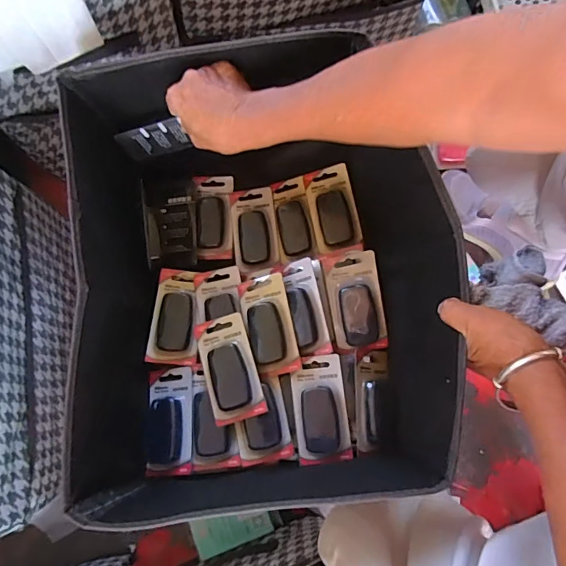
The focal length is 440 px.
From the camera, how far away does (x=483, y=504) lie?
2.050 ft

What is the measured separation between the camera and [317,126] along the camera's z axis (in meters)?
0.353

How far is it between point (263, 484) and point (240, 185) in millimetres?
367

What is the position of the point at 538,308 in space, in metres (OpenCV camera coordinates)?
(0.197, 0.020, 0.338)

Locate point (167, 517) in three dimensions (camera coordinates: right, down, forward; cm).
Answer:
(-8.7, 17.6, 33.1)

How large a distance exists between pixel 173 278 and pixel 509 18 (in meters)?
0.400

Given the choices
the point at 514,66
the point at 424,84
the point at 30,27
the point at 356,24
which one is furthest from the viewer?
the point at 356,24

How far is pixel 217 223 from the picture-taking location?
0.553m

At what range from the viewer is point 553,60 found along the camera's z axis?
0.763 feet

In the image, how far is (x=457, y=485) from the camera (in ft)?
2.101

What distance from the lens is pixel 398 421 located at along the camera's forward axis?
49.2 cm

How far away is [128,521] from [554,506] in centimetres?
29.0

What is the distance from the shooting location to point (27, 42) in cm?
45.4

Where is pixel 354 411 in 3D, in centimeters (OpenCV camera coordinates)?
(7.7, 13.9, 47.4)

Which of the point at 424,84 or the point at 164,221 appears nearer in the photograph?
the point at 424,84

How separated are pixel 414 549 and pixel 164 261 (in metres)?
0.395

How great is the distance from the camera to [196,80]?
402 millimetres

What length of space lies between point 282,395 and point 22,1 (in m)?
0.476

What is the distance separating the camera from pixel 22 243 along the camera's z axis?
540mm

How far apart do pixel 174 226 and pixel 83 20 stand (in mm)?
233

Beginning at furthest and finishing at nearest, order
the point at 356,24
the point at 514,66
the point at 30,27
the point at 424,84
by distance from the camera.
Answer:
the point at 356,24 > the point at 30,27 > the point at 424,84 > the point at 514,66

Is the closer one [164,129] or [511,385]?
[511,385]
